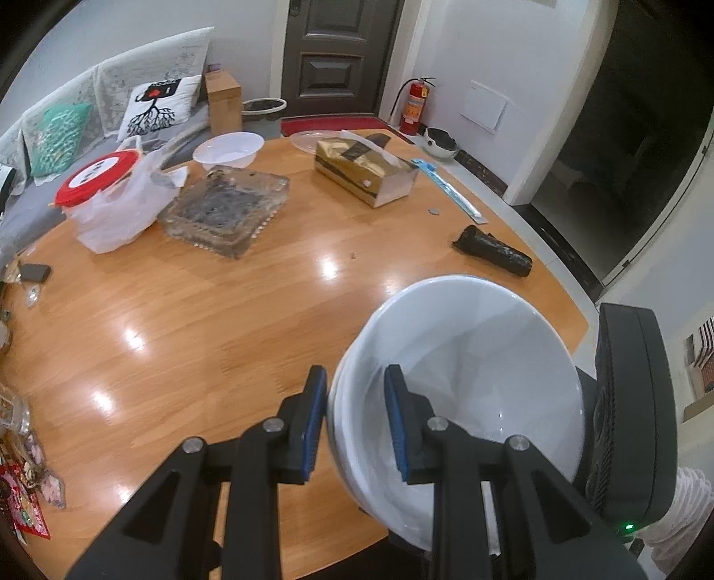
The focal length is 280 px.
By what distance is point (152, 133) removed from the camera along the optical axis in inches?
30.46

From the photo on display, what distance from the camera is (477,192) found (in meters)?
1.48

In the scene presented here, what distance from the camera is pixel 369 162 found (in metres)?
0.39

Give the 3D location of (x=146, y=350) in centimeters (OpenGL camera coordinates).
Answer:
(-23.5, -5.4, -23.8)

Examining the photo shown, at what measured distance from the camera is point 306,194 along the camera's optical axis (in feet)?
1.39

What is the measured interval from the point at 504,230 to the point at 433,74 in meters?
1.85

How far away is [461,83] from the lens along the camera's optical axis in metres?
1.31

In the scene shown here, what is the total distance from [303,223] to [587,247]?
2.11 m

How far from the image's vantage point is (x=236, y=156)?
473 millimetres

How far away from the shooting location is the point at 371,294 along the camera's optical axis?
0.33 meters

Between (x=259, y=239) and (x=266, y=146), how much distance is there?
0.998ft

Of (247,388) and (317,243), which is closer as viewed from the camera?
(247,388)

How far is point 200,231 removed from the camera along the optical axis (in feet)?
0.97

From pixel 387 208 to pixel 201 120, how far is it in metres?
1.02

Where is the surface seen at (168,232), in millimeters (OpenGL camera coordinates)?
(-271, 101, -319)

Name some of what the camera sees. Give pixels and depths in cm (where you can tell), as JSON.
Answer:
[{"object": "white bag", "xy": [107, 196]}, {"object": "small white bowl", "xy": [228, 149], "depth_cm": 47.0}, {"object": "blue strip", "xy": [448, 189], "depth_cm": 49.9}, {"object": "gold tissue box", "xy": [363, 171], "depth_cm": 38.5}, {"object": "clear plate", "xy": [310, 140]}, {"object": "round wooden table", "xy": [187, 303], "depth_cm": 28.1}]

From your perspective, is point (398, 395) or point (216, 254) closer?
point (398, 395)

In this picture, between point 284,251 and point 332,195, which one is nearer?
point 284,251
